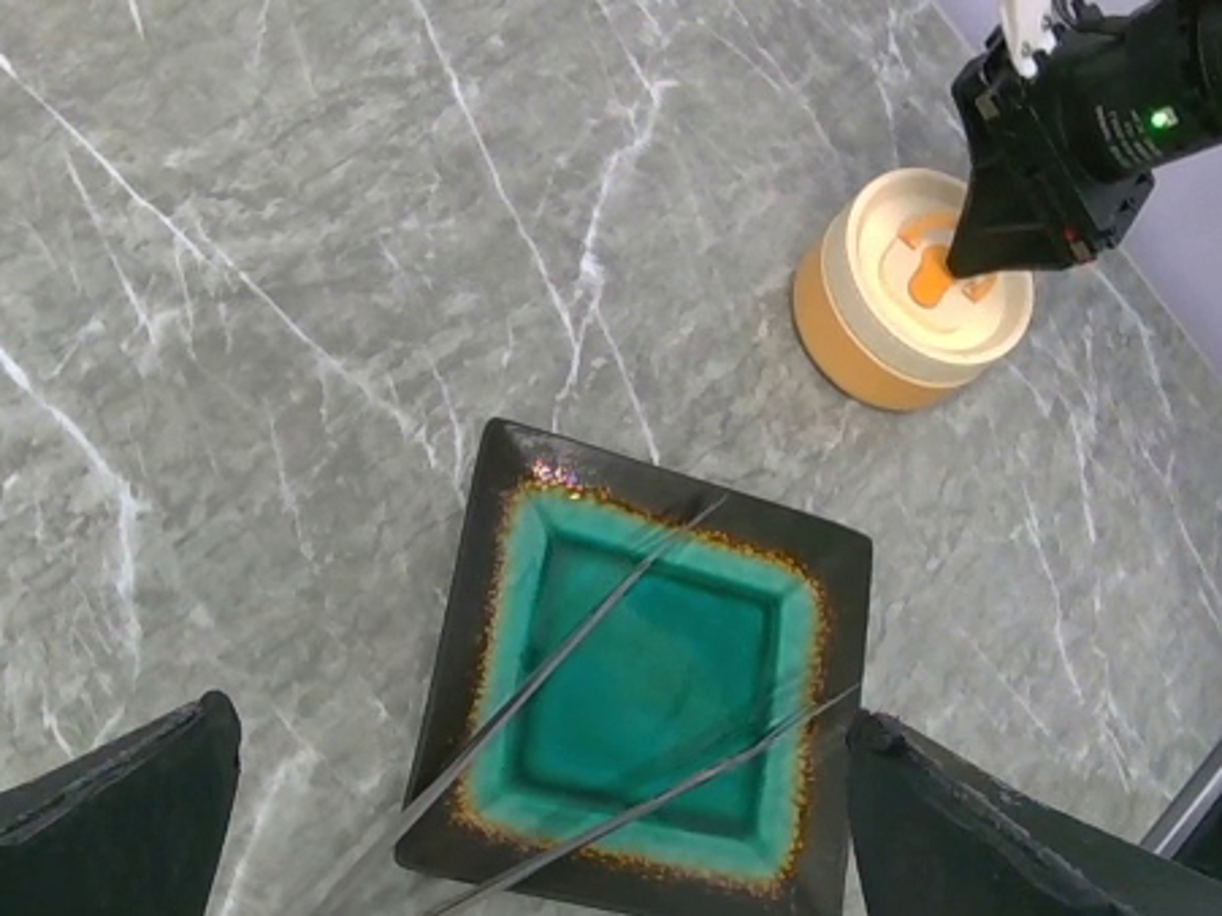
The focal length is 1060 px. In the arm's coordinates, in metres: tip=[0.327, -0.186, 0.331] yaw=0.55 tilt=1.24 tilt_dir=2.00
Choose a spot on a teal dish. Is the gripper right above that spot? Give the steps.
Teal dish: at (738, 635)
Going straight down, the gripper lands at: (307, 887)
Offset right in the picture ≈ 0.191 m
Offset up in the picture ≈ 0.127 m
Picture right, in the arm's axes = (cos(yaw), sin(yaw)) = (cos(0.55), sin(0.55)) = (0.853, 0.523)
Picture up, in the arm's axes = (-sin(yaw), cos(yaw)) = (-0.523, 0.853)
Move = offset right × picture right + offset up × picture up = 0.191 × (0.853, 0.523) + 0.127 × (-0.523, 0.853) = (0.097, 0.208) m
Goal = tip + move = (0.327, -0.186) + (0.097, 0.208) = (0.424, 0.022) m
Length of the move = √(0.097² + 0.208²) = 0.230 m
Lined up (within 0.02 m)? 0.230 ≥ 0.02, so no
